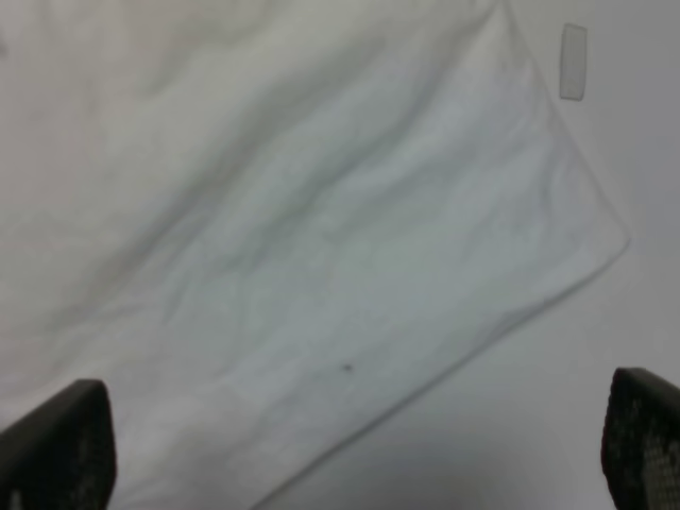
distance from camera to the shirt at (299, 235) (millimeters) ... 262
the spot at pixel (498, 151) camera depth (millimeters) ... 276
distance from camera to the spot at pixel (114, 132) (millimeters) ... 230
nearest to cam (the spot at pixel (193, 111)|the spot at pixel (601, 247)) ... spot at pixel (193, 111)
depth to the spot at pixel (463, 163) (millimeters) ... 273
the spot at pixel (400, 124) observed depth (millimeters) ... 263
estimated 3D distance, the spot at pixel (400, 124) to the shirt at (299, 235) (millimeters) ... 61
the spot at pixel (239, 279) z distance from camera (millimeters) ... 260
